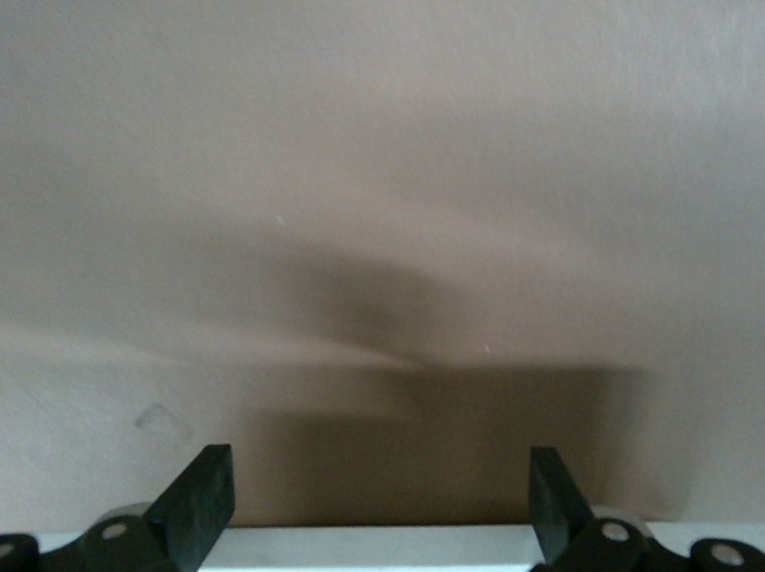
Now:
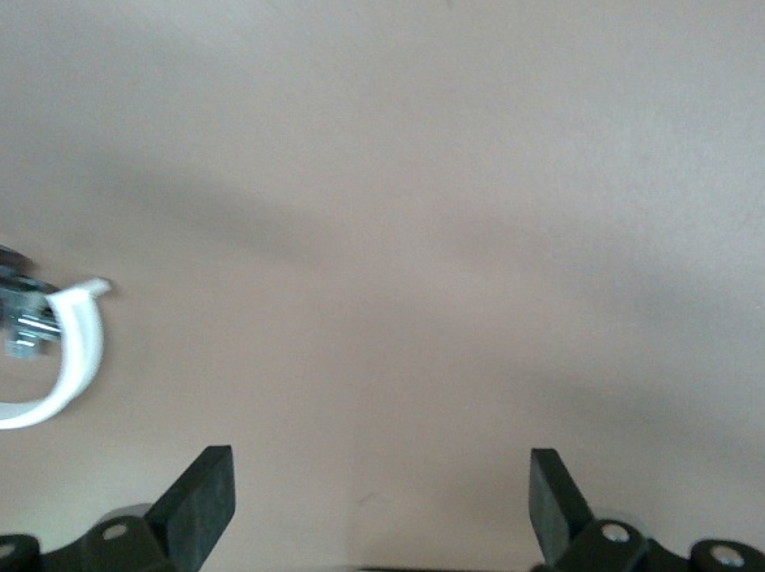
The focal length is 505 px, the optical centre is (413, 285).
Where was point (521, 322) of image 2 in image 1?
out of view
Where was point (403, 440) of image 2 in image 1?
[168, 300]
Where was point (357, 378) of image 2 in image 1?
[16, 160]
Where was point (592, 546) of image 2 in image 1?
on the gripper
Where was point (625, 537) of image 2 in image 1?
on the gripper
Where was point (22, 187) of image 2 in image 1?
out of view
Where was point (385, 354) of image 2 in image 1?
[52, 93]
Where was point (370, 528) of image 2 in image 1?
[169, 466]
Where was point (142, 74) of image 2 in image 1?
out of view
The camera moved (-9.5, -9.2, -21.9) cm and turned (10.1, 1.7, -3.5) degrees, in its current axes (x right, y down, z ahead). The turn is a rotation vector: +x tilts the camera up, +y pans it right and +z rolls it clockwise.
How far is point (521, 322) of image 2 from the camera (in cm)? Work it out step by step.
Same point in image 1: out of view, so can't triangulate
Estimated depth ≈ 37.5 cm
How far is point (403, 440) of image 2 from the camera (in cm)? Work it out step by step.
Same point in image 1: (168, 300)
Lens distortion: small
Without the rotation = (168, 300) rotated by (-10.1, -1.7, 3.5) degrees = (141, 375)
Shift in x = 141 - 403 = -262 px
Pixels from centre = 141 - 413 = -272 px
Depth = (focal length * move right - pixels from centre * move ahead) / shift = (505 * (-9.5) - (-272) * (-21.9)) / (-262) = (-4797.5 - 5956.8) / (-262) = -10754.3 / (-262) = 41.0 cm
